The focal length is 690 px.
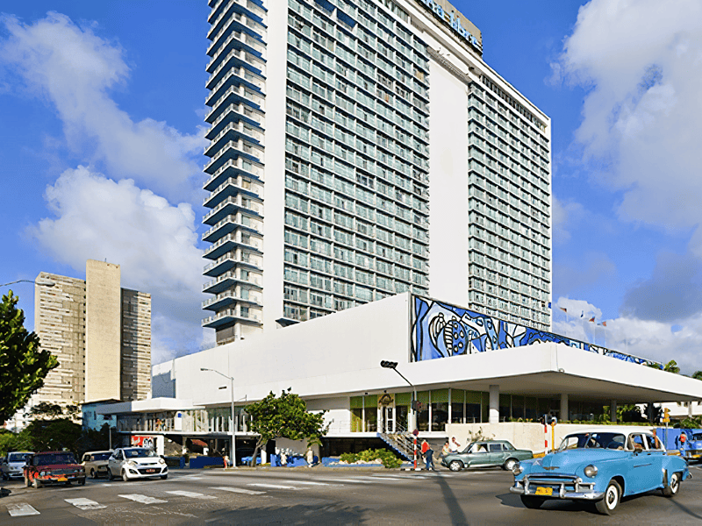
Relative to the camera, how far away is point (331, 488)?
2261 cm

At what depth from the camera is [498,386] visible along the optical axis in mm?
53696

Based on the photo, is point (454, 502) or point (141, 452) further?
point (141, 452)

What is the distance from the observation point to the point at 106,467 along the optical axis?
36.6m

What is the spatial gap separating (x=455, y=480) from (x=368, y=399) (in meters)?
36.3

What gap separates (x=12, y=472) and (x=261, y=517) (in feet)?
109

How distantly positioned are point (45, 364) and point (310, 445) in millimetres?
32280

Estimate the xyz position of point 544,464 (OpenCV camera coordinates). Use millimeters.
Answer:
(4278, 4456, 15033)

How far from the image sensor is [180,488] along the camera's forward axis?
83.8ft

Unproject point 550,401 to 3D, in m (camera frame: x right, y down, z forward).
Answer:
(19.81, 13.74, 67.45)

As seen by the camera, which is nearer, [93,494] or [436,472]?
[93,494]

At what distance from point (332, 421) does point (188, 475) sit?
80.0ft

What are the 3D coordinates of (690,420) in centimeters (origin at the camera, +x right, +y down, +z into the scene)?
(3794, 1765, 7536)

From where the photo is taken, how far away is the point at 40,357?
34.3 m

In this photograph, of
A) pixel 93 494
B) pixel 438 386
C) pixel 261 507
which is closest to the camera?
pixel 261 507

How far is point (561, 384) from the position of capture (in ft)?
175

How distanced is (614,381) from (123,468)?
3582cm

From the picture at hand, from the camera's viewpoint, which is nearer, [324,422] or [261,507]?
[261,507]

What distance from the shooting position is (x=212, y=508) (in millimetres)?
17807

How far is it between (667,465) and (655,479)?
0.77 m

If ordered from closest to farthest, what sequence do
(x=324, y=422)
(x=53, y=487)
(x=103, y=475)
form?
(x=53, y=487), (x=103, y=475), (x=324, y=422)

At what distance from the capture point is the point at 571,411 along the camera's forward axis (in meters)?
73.5

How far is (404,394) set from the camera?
58.6 metres
